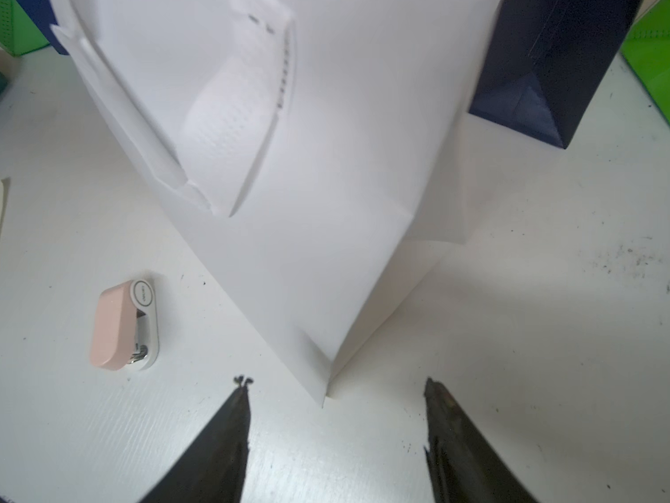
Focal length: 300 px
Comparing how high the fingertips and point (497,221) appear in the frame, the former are lower.
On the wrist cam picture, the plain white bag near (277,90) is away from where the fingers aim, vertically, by 8.4 cm up.
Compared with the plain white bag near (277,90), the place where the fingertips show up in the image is lower.
